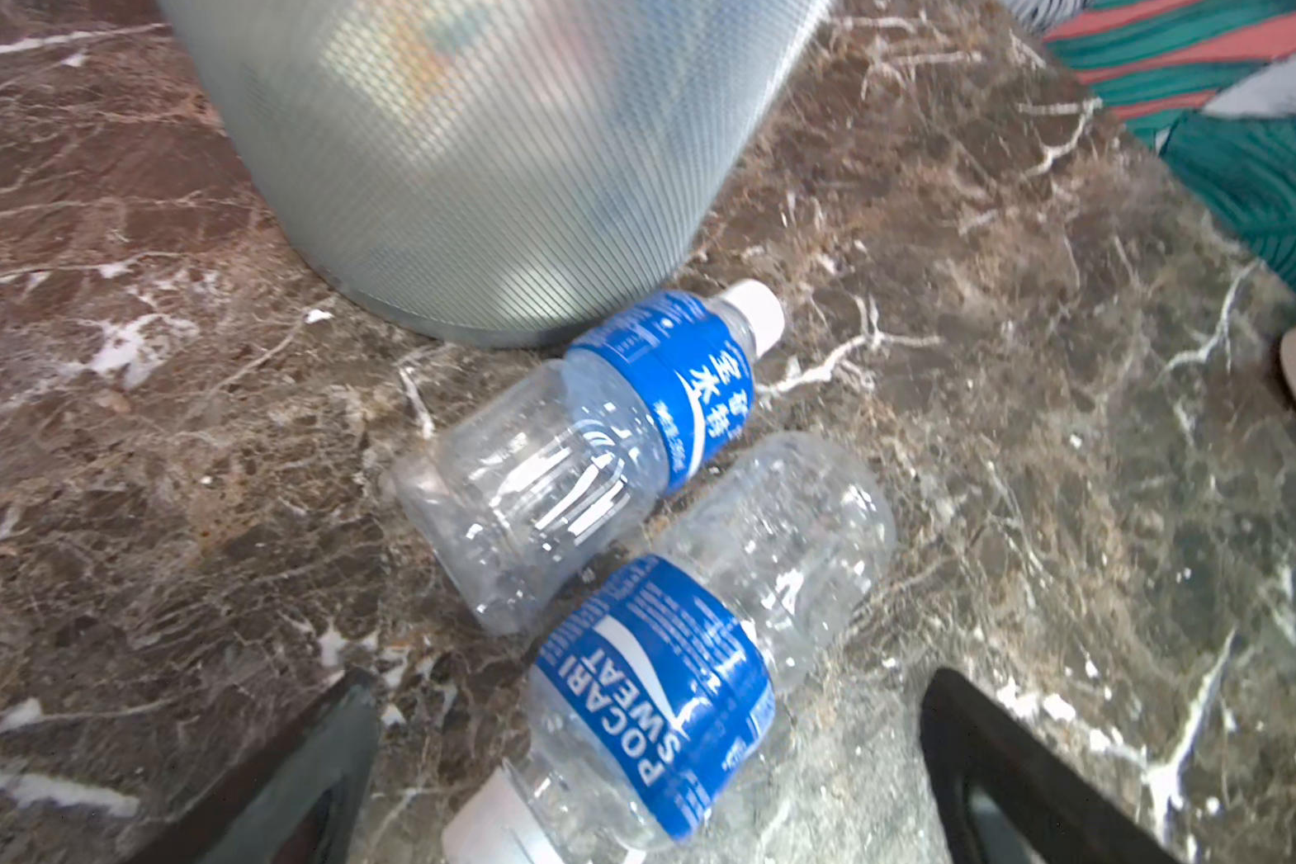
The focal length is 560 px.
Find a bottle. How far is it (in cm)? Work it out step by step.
Position in the image: (663, 672)
Opposite edges: (574, 613), (756, 744)
Apparent size = √((756 − 574)² + (744 − 613)²) = 224 px
Actual size ≈ 6.2 cm
Distance from the camera = focal length × actual size / apparent size = 560 × 6.2 / 224 = 15.5 cm
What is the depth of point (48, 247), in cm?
21.6
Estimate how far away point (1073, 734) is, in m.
0.239
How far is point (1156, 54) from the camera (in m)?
0.513
